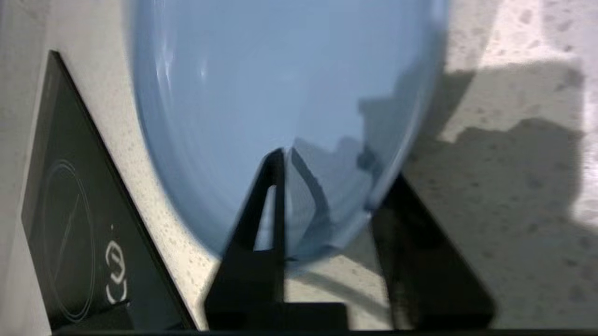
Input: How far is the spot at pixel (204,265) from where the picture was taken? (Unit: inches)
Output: 8.3 inches
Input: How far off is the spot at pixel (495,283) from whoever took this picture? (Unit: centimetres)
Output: 10.8 centimetres
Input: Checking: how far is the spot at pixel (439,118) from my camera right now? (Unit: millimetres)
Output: 113 millimetres
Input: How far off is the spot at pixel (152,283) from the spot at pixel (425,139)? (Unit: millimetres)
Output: 236 millimetres
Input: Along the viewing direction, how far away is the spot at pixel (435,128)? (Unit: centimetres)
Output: 11.4 centimetres
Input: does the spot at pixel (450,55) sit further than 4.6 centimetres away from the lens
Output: yes
